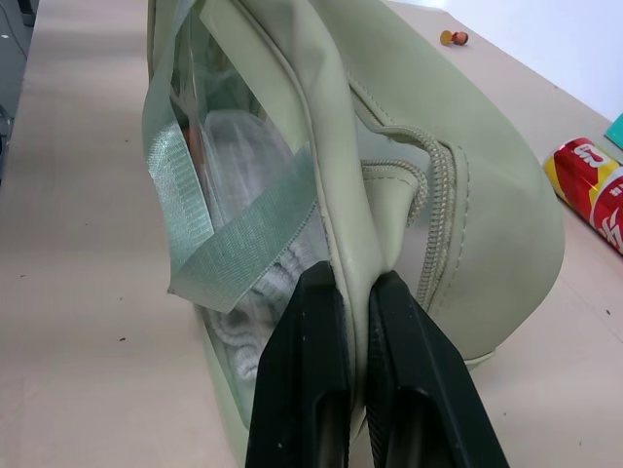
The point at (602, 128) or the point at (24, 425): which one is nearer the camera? point at (24, 425)
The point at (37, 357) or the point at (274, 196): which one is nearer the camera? point at (274, 196)
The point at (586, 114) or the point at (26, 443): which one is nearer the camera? point at (26, 443)
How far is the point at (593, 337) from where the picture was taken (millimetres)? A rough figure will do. 262
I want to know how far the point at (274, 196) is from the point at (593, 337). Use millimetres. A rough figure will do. 267
